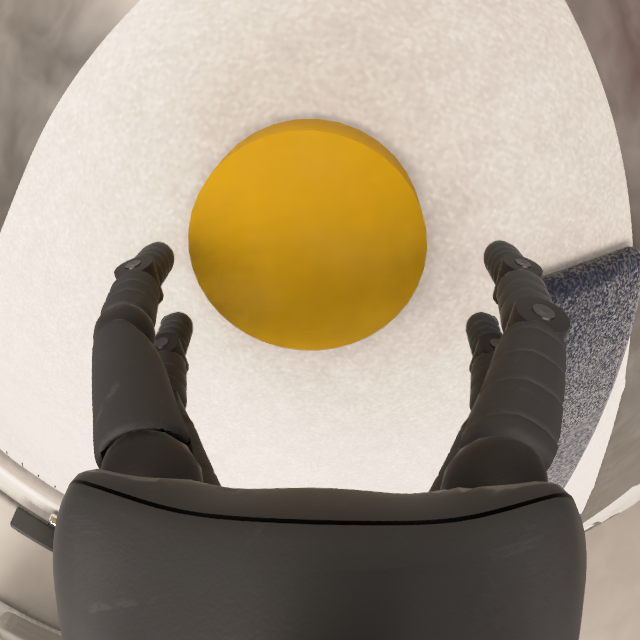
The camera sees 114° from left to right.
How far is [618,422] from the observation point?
306 mm

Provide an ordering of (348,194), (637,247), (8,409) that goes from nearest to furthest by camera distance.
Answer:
1. (348,194)
2. (637,247)
3. (8,409)

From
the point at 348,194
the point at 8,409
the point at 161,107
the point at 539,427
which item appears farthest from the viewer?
the point at 8,409

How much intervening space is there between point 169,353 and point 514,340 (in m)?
0.12

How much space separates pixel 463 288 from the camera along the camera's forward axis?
19.7 centimetres

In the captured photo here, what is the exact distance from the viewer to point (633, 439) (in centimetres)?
34.7

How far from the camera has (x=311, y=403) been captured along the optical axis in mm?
267

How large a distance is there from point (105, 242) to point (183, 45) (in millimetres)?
138

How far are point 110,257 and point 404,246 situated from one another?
194mm

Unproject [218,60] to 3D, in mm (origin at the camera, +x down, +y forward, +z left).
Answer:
(-134, 122, 53)

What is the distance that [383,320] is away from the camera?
0.510 feet

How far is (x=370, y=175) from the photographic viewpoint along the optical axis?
11.4 centimetres

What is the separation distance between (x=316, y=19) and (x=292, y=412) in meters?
0.28

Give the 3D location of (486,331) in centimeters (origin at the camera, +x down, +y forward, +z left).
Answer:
(0.5, 12.7, -7.3)

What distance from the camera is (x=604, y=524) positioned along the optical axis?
1.28 metres

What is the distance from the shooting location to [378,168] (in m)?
0.11

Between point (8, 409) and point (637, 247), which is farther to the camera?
point (8, 409)

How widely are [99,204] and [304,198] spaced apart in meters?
0.15

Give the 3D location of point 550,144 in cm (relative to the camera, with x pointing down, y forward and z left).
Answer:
(-10.5, 13.6, -13.7)

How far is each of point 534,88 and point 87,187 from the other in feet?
0.92

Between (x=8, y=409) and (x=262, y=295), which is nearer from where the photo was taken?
(x=262, y=295)

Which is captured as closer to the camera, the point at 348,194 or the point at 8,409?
the point at 348,194

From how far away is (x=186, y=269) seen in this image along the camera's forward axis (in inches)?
7.70
